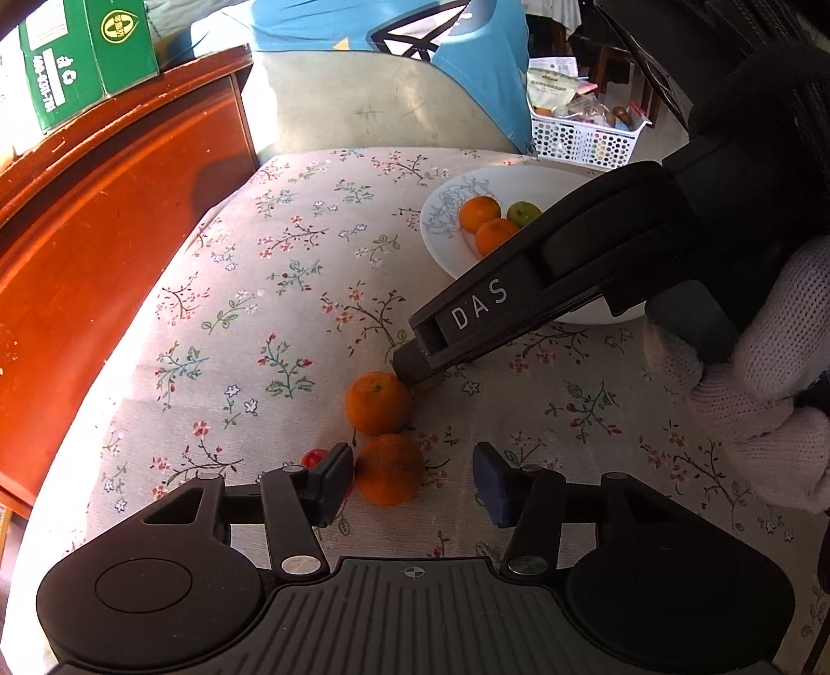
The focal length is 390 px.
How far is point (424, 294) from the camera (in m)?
0.254
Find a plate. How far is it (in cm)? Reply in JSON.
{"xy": [540, 186], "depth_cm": 32.2}
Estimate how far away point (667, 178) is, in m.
0.065
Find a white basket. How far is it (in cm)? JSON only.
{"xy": [583, 144], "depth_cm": 105.0}
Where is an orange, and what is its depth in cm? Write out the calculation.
Pixel: (390, 470)
Edges: (389, 433), (389, 505)
Span in the image = 505 - 433 = 72 px
True span: about 3.2 cm
Depth = focal length * true span / span in the image = 390 * 3.2 / 72 = 17.3 cm
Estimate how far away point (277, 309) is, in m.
0.255
